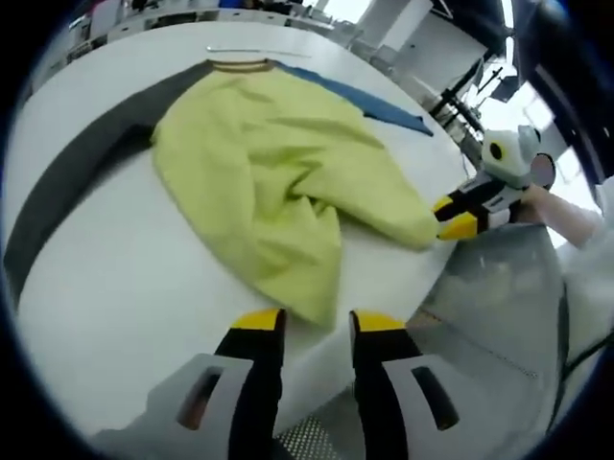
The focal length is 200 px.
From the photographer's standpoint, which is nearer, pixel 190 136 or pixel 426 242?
pixel 190 136

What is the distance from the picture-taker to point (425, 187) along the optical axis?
0.28 metres

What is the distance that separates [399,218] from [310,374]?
15.4 cm

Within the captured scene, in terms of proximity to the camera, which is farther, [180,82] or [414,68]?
[414,68]

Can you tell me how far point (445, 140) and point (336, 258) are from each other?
0.65 metres

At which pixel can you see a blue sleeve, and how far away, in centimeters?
(374,105), 36.4 centimeters

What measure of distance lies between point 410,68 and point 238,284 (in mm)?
5403

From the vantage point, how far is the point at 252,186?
138 millimetres

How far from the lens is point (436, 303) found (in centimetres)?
21.9

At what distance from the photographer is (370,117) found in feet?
1.07

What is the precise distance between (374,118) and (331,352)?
371 mm

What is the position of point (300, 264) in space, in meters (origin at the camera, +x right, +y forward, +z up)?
(-0.009, 0.117, -0.023)

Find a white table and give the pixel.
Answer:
(125, 297)

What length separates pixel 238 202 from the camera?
127 millimetres

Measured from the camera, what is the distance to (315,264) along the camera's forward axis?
0.12 metres

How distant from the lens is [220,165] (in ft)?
0.46

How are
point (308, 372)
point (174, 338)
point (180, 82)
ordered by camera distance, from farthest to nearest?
point (180, 82) > point (308, 372) > point (174, 338)

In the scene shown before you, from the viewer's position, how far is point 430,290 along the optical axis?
19.0 centimetres

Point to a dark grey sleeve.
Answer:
(78, 182)

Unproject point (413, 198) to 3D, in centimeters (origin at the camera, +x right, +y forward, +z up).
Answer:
(11.5, 21.7, 3.0)
